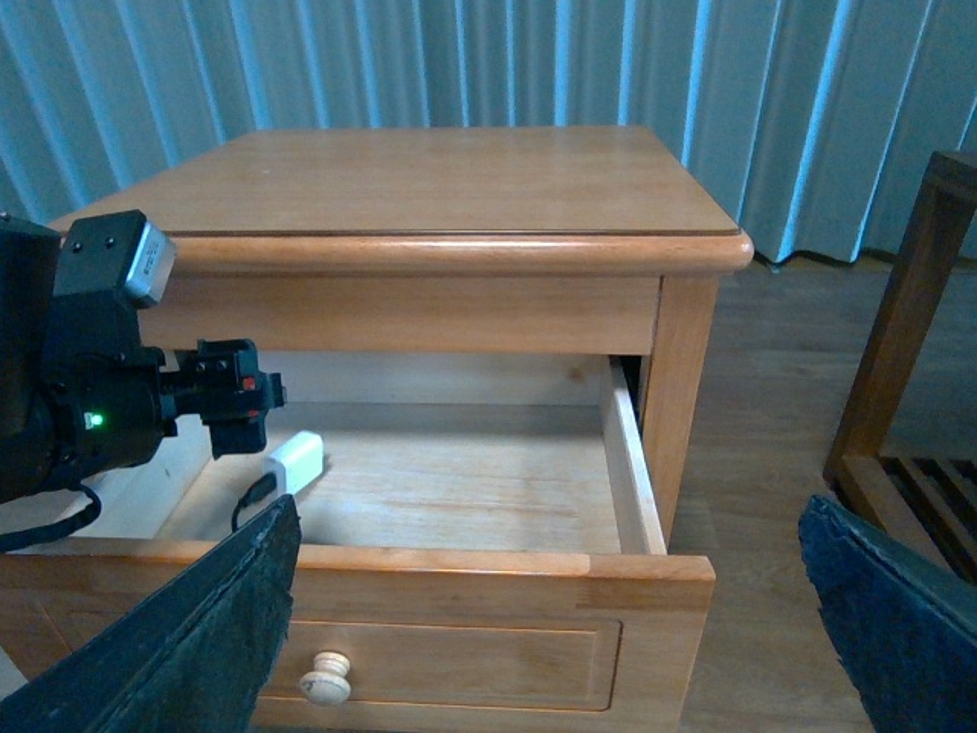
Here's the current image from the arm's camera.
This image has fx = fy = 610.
Input: What's the left/right, up/down, in/out move that gets the jaws onto the knob, in centimeters?
Output: left: 8.9; down: 20.8; forward: 10.1
